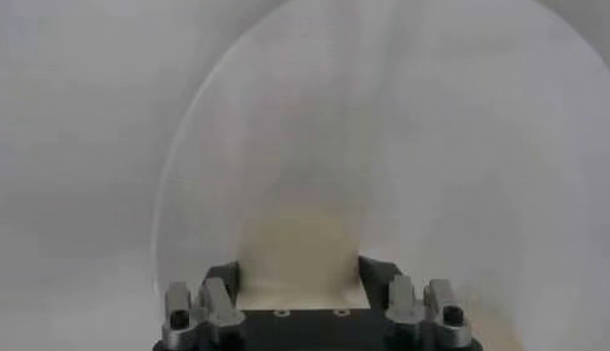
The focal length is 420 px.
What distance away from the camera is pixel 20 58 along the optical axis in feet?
0.705

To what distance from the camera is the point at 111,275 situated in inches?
8.95

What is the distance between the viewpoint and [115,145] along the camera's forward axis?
226 millimetres

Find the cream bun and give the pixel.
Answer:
[299,245]

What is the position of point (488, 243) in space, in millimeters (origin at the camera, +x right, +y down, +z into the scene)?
(118, 43, 273)

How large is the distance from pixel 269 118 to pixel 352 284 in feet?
0.340

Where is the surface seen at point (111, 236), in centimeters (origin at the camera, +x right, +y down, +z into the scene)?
(-10.9, 3.4, 22.7)

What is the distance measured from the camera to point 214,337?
0.487 ft

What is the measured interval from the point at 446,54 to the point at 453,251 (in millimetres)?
122

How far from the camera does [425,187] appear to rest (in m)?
0.263

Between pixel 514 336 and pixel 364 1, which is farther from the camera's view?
pixel 514 336

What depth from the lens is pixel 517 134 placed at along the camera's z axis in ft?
0.895

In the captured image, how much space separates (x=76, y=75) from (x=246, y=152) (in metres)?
0.103

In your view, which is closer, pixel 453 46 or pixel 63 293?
pixel 63 293

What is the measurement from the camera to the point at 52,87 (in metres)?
0.219

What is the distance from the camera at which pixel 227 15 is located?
0.238 m

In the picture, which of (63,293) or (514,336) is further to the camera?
(514,336)

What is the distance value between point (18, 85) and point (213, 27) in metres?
0.111
